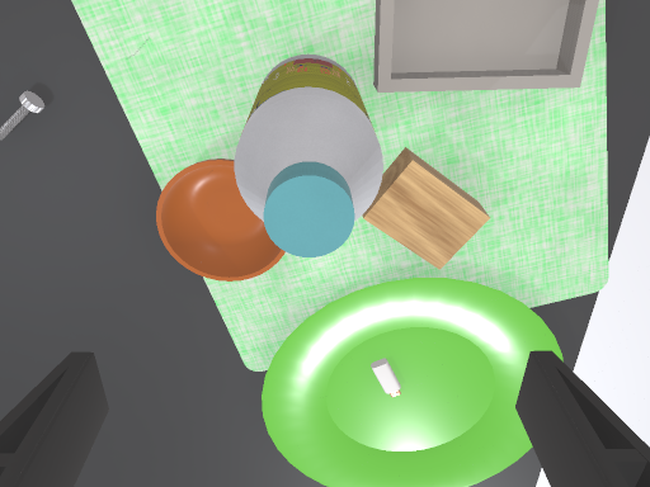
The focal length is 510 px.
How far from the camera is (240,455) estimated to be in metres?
0.436

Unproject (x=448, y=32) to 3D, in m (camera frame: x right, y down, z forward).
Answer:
(0.067, -0.114, 0.274)

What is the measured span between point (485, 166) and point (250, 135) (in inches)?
6.95

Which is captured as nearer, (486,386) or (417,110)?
(417,110)

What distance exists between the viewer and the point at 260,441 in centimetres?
42.9

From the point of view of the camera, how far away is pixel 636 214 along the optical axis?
49.34 inches

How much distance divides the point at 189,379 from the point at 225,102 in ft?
0.717

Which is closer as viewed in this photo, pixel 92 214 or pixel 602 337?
pixel 92 214

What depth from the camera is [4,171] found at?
30.8 centimetres

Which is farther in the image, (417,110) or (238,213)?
(238,213)

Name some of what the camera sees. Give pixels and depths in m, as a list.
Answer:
- plug (386, 377): 0.382 m
- bowl (213, 225): 0.324 m
- block (424, 209): 0.301 m
- bottle (309, 156): 0.176 m
- plate (436, 369): 0.389 m
- tray (481, 45): 0.277 m

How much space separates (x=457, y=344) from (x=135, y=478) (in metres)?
0.305

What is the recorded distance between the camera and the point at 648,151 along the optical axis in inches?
46.24

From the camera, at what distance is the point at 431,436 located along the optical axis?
1.393 feet

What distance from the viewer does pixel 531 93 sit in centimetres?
29.4

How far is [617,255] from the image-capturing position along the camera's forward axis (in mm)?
1309

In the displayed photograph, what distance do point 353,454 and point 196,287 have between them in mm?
201

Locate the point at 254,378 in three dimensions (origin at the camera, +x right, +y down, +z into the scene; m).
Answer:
(-0.055, 0.105, 0.394)
